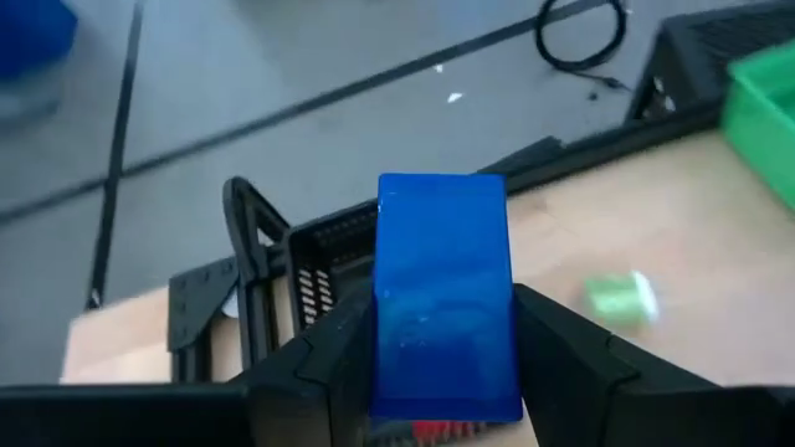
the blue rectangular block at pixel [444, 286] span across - 1.3 inches
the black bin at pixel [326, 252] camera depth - 11.7 inches
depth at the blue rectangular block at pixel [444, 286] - 3.9 inches
